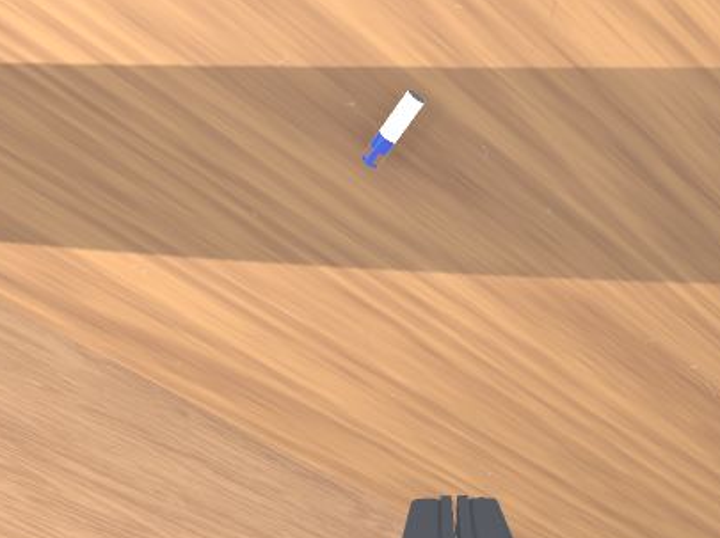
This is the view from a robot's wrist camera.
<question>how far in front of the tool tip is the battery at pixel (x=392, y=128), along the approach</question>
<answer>274mm</answer>
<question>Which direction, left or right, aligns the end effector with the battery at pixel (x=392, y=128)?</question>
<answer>Left</answer>
